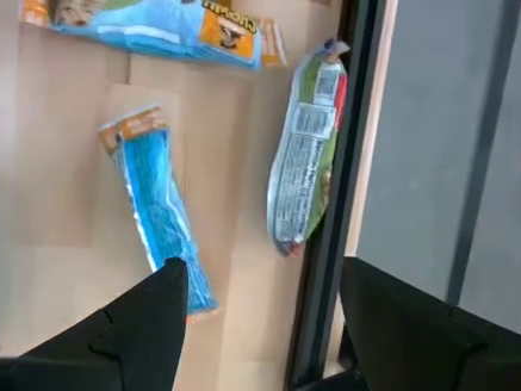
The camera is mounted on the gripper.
**Question:** Would taping a card over the right half of the image leave the blue-orange bar at pixel column 155, row 28 mostly uncovered?
**Answer:** yes

**Question:** If you trim the photo inward from its left edge, which gets cut off first, the silvery-green bar at pixel column 306, row 150 or the blue wrapped bar at pixel column 159, row 204?
**Answer:** the blue wrapped bar

**Question:** After turning the picture upside down, would the blue wrapped bar at pixel column 159, row 204 end up nearer the bottom edge than the blue-orange bar at pixel column 155, row 28?
**Answer:** no

**Question:** If you read the image row by row starting at the top edge, which of the blue-orange bar at pixel column 155, row 28 or the blue wrapped bar at pixel column 159, row 204 comes up first?
**Answer:** the blue-orange bar

**Question:** If the picture stays fixed, which way must the frame move to put the blue wrapped bar at pixel column 159, row 204 in the centre, left or right?
**Answer:** left

**Question:** If I add a logo on one half, which half keeps it off the blue-orange bar at pixel column 155, row 28, right or left?
**Answer:** right

